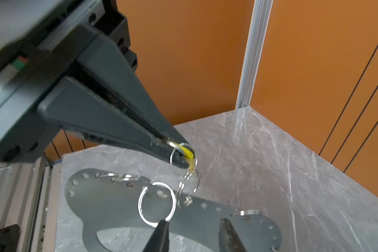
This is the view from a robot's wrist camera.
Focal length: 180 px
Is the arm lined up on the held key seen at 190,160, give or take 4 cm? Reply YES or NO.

YES

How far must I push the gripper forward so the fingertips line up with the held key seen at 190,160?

The held key seen at 190,160 is 30 mm ahead.

